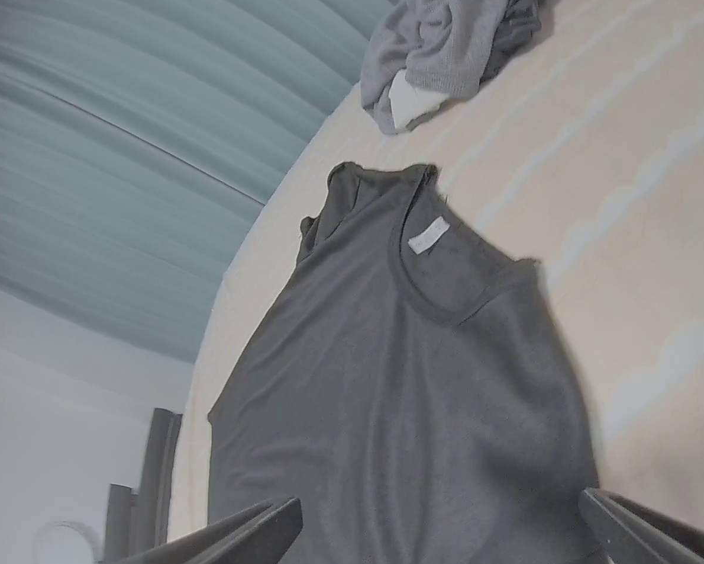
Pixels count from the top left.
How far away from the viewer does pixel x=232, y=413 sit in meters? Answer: 0.496 m
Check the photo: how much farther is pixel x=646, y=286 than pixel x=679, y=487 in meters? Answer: 0.043 m
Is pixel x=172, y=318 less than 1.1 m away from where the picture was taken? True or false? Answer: false
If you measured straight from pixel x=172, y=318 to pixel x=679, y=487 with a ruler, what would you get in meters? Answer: 2.665 m
